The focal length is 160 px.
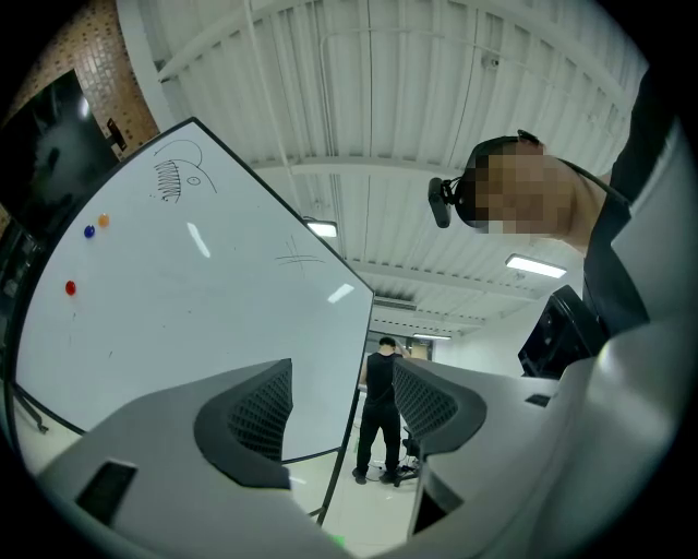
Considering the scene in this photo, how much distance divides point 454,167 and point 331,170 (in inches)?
45.78

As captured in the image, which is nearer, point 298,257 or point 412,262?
point 298,257

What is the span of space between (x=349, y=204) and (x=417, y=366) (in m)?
2.000

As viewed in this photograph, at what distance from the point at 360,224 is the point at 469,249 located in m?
1.568

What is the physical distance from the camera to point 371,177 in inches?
58.83

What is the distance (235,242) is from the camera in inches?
16.22

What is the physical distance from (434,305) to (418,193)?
114.62 inches

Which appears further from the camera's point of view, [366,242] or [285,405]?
[366,242]

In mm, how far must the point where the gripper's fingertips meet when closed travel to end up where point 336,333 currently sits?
629

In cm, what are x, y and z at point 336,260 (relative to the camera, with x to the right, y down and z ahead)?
(-5.0, -8.4, 76.9)

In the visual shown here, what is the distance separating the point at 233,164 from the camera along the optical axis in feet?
1.340

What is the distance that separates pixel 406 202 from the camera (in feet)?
5.438

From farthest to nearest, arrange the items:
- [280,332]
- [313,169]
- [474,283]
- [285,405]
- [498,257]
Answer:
[474,283] > [498,257] > [313,169] > [280,332] > [285,405]

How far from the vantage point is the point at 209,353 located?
0.319m

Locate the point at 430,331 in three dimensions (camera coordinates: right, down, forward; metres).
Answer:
(2.552, 1.635, 4.618)

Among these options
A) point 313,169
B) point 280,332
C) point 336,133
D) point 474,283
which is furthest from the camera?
point 474,283

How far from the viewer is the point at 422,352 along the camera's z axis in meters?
4.646

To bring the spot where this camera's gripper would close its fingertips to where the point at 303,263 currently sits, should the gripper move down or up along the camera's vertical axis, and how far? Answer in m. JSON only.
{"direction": "up", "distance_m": 0.109}

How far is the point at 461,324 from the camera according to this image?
389.2cm

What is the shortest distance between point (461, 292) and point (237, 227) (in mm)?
3566

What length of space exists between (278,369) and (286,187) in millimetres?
2010

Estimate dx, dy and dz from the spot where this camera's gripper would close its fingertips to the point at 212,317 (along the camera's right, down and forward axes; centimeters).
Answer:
(-34.8, 4.5, 23.2)

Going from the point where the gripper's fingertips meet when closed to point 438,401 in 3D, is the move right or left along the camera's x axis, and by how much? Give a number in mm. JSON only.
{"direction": "right", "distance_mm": 31}

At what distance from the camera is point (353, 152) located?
131.2 cm

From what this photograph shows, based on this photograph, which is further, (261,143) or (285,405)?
(261,143)

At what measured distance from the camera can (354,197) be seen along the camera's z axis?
1745 millimetres

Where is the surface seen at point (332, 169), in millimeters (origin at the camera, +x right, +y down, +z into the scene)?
(-139, -1006, 1362)
